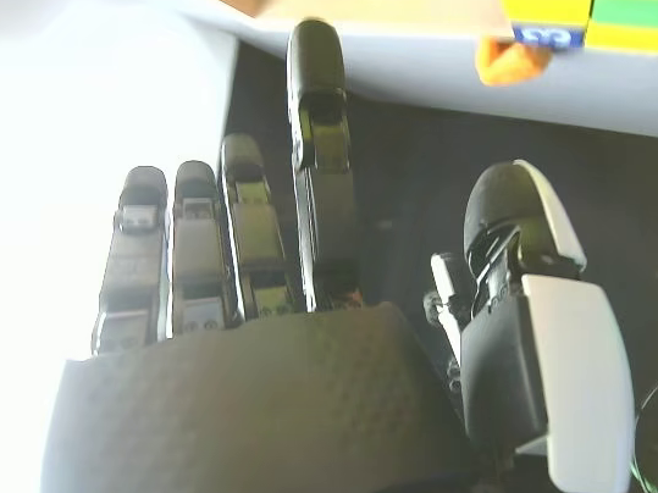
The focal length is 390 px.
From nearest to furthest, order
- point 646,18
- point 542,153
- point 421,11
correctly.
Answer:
point 646,18 → point 421,11 → point 542,153

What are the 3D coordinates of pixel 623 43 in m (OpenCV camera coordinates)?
(0.118, -0.082, 0.147)

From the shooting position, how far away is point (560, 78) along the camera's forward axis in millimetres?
362

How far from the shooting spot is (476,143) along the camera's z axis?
652mm

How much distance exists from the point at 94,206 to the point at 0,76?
125 mm

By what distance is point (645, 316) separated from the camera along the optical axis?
59.9 centimetres

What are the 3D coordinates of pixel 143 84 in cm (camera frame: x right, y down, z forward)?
(-18.1, -15.8, 39.5)

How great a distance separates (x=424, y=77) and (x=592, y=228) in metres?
0.390

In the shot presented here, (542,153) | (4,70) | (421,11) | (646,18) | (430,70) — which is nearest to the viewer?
(646,18)

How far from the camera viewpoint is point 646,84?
32.1 centimetres

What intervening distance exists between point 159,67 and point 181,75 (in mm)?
22

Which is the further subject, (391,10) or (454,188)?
(454,188)

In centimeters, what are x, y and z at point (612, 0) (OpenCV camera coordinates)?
(9.0, -7.9, 11.8)

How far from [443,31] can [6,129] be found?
0.354 metres

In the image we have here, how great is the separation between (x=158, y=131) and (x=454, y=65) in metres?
0.311

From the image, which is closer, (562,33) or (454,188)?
(562,33)

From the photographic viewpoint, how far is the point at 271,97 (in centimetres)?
52.2

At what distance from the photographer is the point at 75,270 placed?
394mm

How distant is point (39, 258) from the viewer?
14.63 inches

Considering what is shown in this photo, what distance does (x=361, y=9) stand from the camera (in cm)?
21.1

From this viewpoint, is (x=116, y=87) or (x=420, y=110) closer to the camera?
(x=116, y=87)

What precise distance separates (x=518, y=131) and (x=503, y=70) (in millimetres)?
393

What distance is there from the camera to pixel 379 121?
2.347ft
